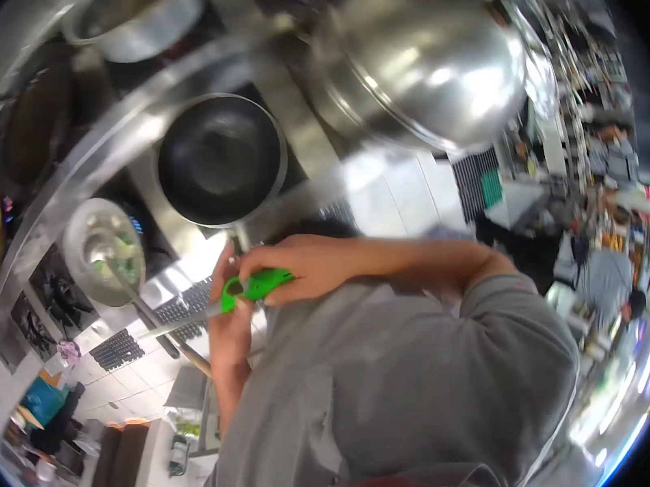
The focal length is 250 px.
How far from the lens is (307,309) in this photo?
1.162 feet

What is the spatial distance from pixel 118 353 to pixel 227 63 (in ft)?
7.04

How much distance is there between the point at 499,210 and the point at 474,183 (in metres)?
0.42

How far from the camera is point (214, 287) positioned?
12.49 inches

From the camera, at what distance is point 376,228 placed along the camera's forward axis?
5.764 feet

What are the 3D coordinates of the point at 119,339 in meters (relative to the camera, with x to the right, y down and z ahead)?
(-1.592, 0.778, 1.354)

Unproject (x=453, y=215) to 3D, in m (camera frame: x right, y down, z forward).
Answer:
(1.013, -0.215, 1.773)

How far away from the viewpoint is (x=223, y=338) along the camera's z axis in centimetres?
29.1

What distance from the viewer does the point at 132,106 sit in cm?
37.2

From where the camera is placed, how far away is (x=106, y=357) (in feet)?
4.35

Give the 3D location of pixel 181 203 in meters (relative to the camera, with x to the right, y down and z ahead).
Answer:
(-0.314, -0.089, 0.480)

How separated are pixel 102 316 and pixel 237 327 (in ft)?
2.29

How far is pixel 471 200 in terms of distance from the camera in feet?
5.98

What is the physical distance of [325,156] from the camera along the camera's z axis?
600mm

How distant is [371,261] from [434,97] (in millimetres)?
290

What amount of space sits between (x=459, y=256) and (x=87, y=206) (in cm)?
83.8

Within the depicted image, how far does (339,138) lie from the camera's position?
58.2 centimetres

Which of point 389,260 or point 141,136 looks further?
point 141,136

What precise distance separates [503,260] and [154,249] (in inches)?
30.94
